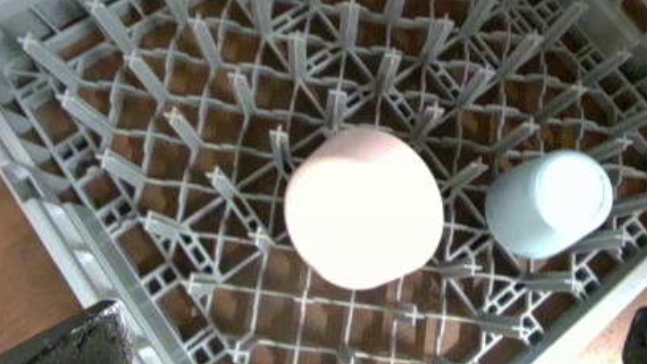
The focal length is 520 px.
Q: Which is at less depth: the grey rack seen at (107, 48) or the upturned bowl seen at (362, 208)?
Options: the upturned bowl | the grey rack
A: the upturned bowl
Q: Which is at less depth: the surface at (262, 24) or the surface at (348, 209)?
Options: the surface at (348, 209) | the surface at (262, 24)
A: the surface at (348, 209)
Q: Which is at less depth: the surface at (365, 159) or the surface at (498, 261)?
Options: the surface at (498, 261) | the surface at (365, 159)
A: the surface at (365, 159)
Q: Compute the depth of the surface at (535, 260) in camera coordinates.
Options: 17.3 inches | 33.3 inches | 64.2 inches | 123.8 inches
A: 17.3 inches
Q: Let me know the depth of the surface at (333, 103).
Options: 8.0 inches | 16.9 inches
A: 16.9 inches
